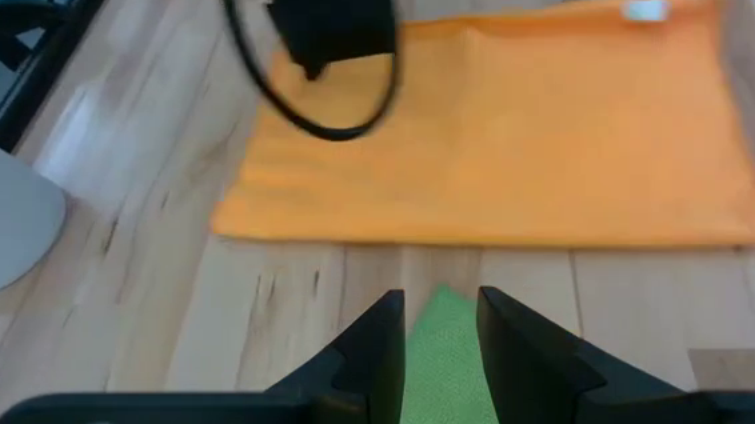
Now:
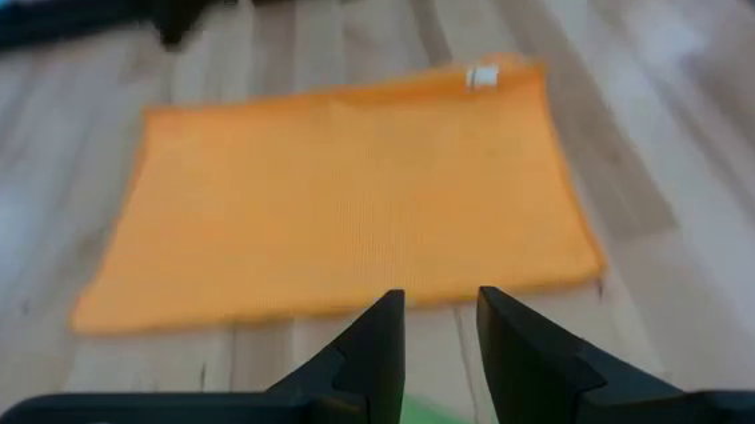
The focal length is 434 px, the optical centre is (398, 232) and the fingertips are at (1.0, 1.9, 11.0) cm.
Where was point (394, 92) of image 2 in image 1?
[539, 23]
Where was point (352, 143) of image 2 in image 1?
[487, 74]
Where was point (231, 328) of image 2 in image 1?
[342, 245]
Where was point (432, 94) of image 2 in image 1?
[583, 26]
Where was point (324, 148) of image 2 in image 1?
[456, 78]
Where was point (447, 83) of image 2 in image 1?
[602, 15]
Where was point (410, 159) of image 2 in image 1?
[549, 95]
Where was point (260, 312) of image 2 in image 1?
[369, 237]
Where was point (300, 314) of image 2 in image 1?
[408, 242]
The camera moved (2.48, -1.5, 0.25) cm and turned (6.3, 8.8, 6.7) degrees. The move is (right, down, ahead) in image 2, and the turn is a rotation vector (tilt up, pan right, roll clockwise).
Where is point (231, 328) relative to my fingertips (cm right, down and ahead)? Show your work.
Match in image 1: (342, 245)
Lens distortion: small
With the camera's turn undone = (342, 245) rotated by (-6.3, -8.8, -6.7) degrees = (276, 305)
Parallax in x = 276 − 231 = 45 px
Pixels from centre = 276 − 398 = -122 px
Depth = (focal length × move right − pixels from centre × move ahead) ÷ parallax = (434 × 2.48 − (-122) × 0.25) ÷ 45 = (1076.32 − (-30.5)) ÷ 45 = 1106.82 ÷ 45 = 24.6 cm
Right of the camera = (x − centre x) × depth ÷ focal length = (231 − 398) × 24.6 ÷ 434 = -9.5 cm
Down from the camera = (y − centre y) × depth ÷ focal length = (328 − 232) × 24.6 ÷ 434 = 5.4 cm
Offset = (right, down, depth) − fingertips = (-9.5, 5.4, 24.6) − (1.0, 1.9, 11.0) = (-10.5, 3.5, 13.6) cm
Between the fingers? no
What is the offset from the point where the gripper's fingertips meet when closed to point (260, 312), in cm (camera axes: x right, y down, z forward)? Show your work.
Match in image 1: (369, 237)
Lens distortion: small
With the camera's turn undone = (369, 237) rotated by (-6.3, -8.8, -6.7) degrees = (304, 293)
Parallax in x = 304 − 260 = 44 px
Pixels from centre = 304 − 398 = -94 px
Depth = (focal length × move right − pixels from centre × move ahead) ÷ parallax = (434 × 2.48 − (-94) × 0.25) ÷ 44 = (1076.32 − (-23.5)) ÷ 44 = 1099.82 ÷ 44 = 25.0 cm
Right of the camera = (x − centre x) × depth ÷ focal length = (260 − 398) × 25.0 ÷ 434 = -7.9 cm
Down from the camera = (y − centre y) × depth ÷ focal length = (312 − 232) × 25.0 ÷ 434 = 4.6 cm
Offset = (right, down, depth) − fingertips = (-7.9, 4.6, 25.0) − (1.0, 1.9, 11.0) = (-8.9, 2.7, 14.0) cm
Between the fingers? no
